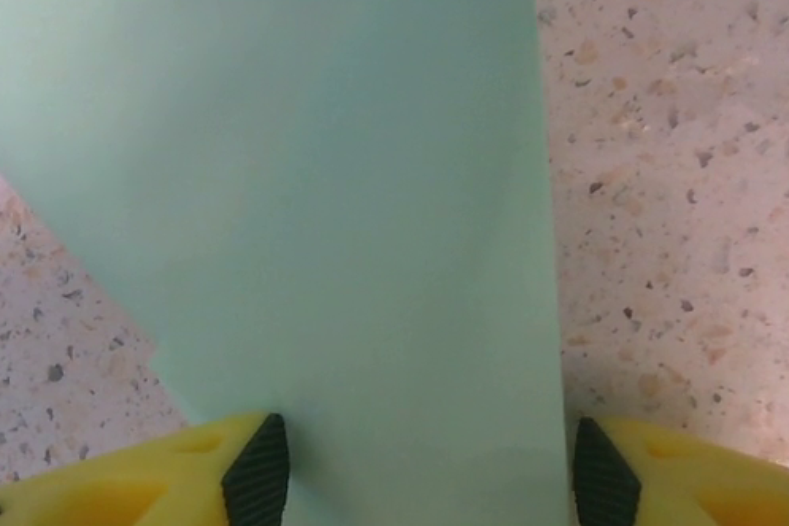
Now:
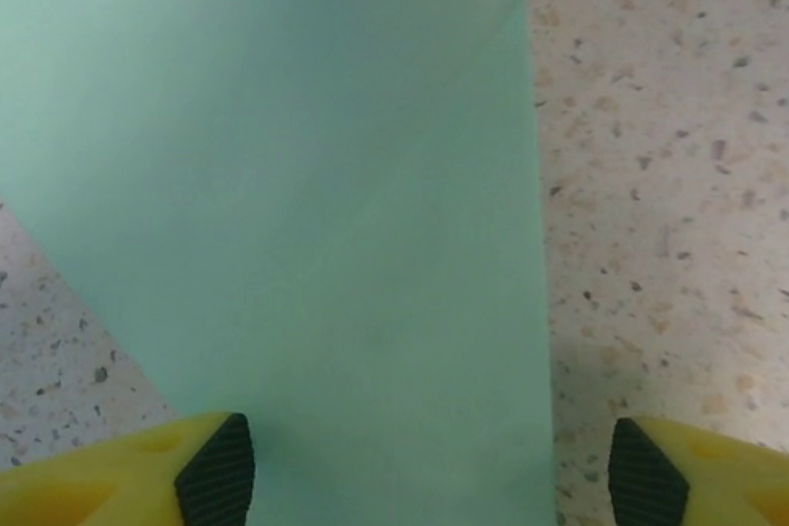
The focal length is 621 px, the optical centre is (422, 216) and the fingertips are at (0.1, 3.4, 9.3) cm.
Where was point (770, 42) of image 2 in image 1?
out of view
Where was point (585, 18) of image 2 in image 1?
out of view
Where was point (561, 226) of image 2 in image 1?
[600, 230]
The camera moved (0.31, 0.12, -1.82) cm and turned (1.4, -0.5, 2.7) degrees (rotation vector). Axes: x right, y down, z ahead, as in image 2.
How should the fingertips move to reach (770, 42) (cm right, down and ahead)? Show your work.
Match in image 1: out of view, so can't triangulate
Depth ≈ 10.7 cm
Right of the camera = (x − centre x) × depth / focal length = (770 − 422) × 10.7 / 621 = 6.0 cm
Down from the camera = (y − centre y) × depth / focal length = (42 − 216) × 10.7 / 621 = -3.0 cm
Offset = (right, down, depth) − fingertips = (6.0, -3.0, 10.7) − (0.1, 3.4, 9.3) = (5.9, -6.4, 1.4) cm
Would closing now pinch that exact spot? no
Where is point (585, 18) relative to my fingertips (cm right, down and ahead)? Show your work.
Match in image 1: out of view, so can't triangulate
Depth ≈ 11.6 cm
Right of the camera = (x − centre x) × depth / focal length = (585 − 422) × 11.6 / 621 = 3.0 cm
Down from the camera = (y − centre y) × depth / focal length = (18 − 216) × 11.6 / 621 = -3.7 cm
Offset = (right, down, depth) − fingertips = (3.0, -3.7, 11.6) − (0.1, 3.4, 9.3) = (2.9, -7.1, 2.3) cm
Would closing now pinch that exact spot? no
